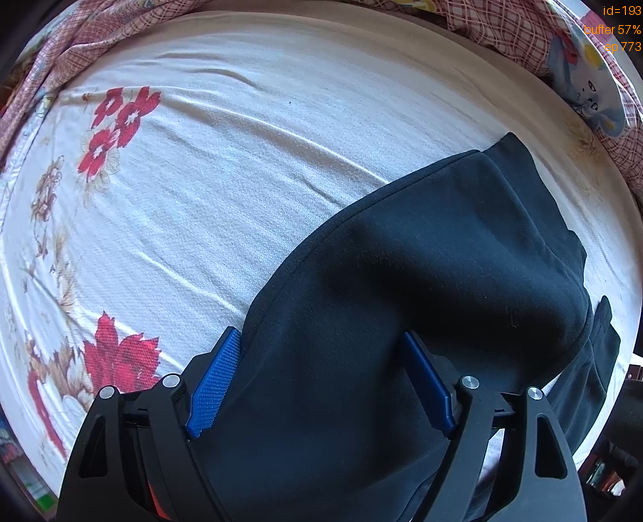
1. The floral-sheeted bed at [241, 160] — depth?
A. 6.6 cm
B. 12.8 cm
B
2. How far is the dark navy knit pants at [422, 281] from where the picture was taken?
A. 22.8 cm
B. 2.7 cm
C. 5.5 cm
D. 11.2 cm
D
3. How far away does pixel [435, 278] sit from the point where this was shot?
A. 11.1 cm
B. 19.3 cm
A
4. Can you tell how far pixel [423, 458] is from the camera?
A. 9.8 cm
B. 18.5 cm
A
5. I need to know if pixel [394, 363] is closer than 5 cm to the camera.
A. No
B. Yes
A
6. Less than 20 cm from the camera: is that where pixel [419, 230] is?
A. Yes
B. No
A
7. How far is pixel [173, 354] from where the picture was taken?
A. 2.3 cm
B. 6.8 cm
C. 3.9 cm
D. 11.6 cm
D
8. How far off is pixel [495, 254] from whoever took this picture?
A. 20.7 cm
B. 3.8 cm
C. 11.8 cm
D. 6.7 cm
C
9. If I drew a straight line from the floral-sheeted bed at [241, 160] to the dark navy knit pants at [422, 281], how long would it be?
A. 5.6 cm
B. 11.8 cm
B
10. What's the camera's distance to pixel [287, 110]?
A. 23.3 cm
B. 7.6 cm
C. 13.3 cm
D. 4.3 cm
C
